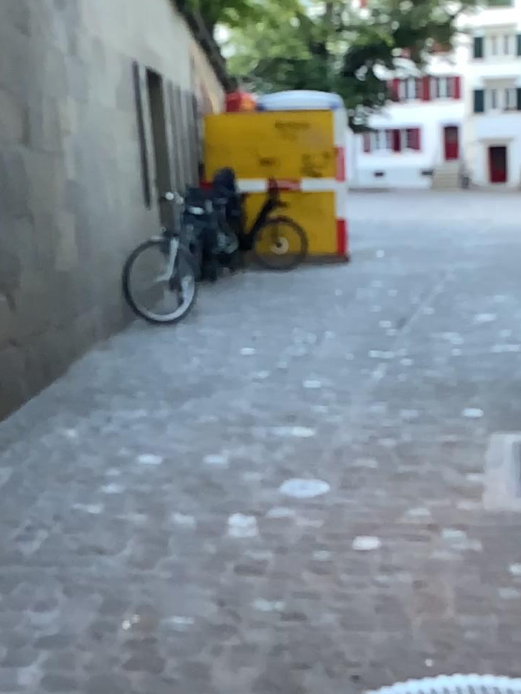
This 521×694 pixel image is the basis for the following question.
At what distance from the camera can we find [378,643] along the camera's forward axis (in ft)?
9.99

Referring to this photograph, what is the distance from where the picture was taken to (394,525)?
12.9 feet

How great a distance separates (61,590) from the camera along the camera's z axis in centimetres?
348

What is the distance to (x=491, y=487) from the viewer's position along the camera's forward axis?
429 cm

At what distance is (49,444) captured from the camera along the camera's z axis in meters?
5.07

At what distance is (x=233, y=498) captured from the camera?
430 centimetres

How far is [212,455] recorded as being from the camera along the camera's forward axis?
4.86 metres

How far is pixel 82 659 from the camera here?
3.02m

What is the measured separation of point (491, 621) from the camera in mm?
3120
